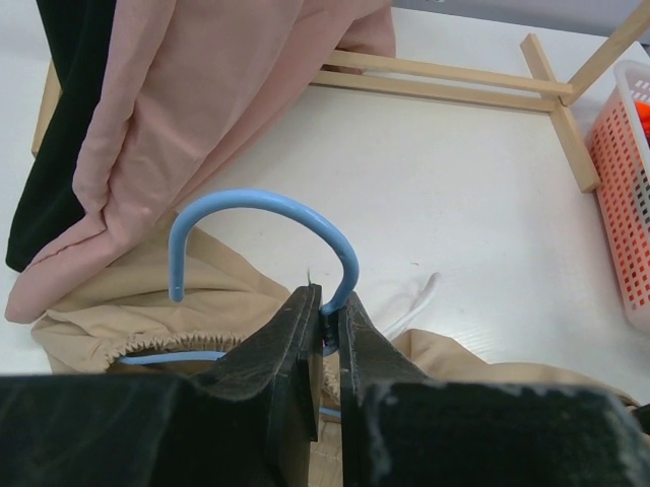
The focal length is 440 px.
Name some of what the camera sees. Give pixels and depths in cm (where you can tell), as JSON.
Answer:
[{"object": "wooden rack", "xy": [447, 80]}, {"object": "pink shorts", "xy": [198, 91]}, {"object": "blue hanger", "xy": [258, 198]}, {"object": "beige shorts", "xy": [213, 296], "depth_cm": 34.5}, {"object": "black garment", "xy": [62, 132]}, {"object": "lattice basket", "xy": [624, 223], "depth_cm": 47.1}]

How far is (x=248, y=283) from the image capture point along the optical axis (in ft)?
1.192

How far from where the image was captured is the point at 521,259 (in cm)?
46.2

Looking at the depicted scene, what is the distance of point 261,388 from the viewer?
67 mm

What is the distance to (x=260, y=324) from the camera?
1.137 ft

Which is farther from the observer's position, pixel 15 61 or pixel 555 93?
pixel 555 93

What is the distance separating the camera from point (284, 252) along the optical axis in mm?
396

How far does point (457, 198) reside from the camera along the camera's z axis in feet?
1.575

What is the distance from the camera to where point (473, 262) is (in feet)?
1.458

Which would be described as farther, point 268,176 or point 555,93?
point 555,93

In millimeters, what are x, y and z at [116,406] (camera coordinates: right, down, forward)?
(-15, 12, 32)

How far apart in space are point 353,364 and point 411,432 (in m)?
0.052

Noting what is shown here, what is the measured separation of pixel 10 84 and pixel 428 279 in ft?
1.380

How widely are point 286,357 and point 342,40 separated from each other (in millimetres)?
477

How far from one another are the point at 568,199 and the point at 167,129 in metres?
0.479

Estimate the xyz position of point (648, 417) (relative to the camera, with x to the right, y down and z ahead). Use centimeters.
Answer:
(16.9, 9.1, 21.9)

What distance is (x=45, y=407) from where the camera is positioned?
3.3cm

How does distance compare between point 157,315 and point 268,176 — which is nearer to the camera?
point 157,315
